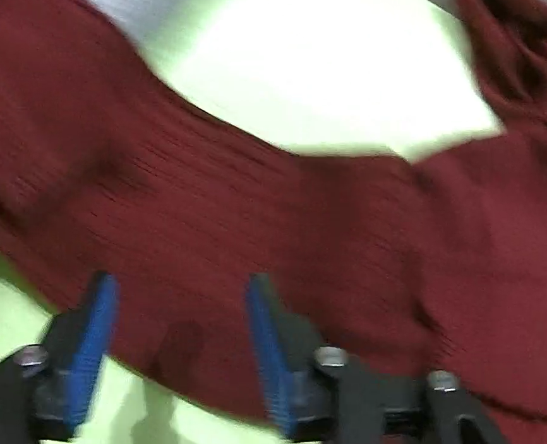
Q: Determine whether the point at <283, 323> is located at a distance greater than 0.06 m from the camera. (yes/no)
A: yes
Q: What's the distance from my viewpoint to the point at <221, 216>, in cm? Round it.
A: 19 cm
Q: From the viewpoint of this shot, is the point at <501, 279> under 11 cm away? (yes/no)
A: no
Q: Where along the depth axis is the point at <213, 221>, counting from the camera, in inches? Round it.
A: 7 in
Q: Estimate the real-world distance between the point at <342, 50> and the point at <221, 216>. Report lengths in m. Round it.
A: 0.19 m
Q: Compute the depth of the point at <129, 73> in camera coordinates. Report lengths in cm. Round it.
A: 18 cm
